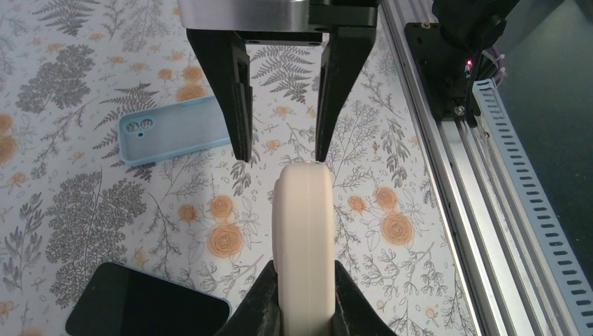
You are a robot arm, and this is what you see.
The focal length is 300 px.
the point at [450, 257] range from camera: 14 inches
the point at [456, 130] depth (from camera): 17 inches
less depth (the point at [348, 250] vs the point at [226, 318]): the point at [226, 318]
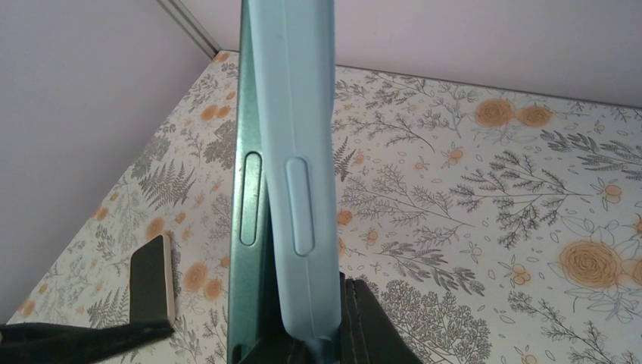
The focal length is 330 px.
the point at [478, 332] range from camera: 11 inches
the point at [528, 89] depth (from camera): 14 inches
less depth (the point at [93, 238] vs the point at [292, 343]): the point at [292, 343]
